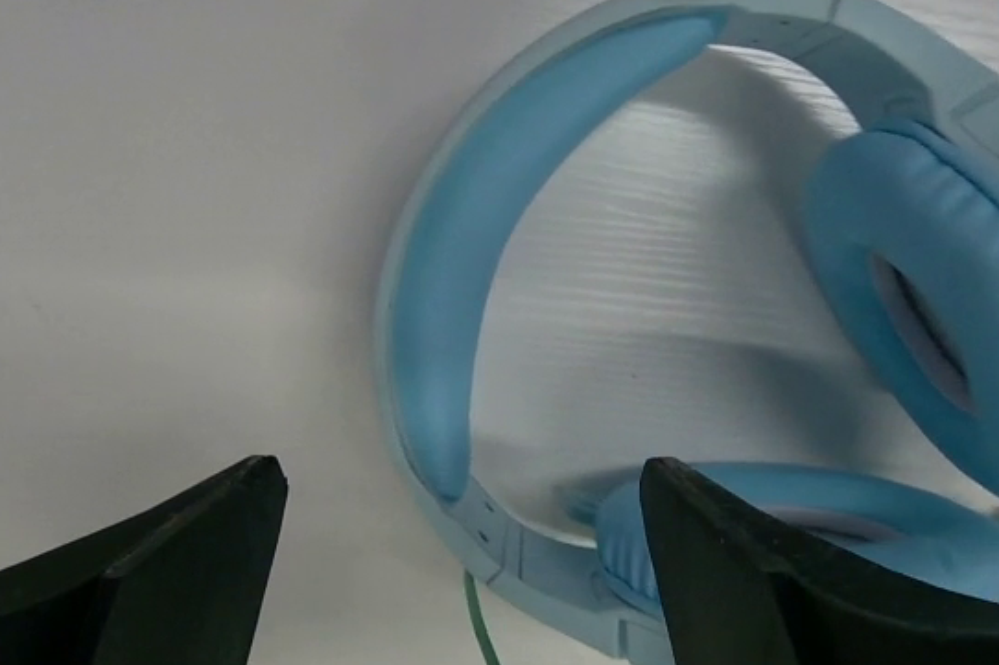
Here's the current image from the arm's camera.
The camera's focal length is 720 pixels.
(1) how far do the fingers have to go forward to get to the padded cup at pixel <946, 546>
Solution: ~6 mm.
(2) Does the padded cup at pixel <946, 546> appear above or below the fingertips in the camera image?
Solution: Below.
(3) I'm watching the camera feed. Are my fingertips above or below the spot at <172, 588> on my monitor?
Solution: Above.
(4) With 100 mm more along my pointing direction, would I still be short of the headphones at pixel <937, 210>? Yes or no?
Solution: No.
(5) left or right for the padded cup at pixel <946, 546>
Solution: Right.
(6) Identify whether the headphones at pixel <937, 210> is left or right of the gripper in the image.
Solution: Right.
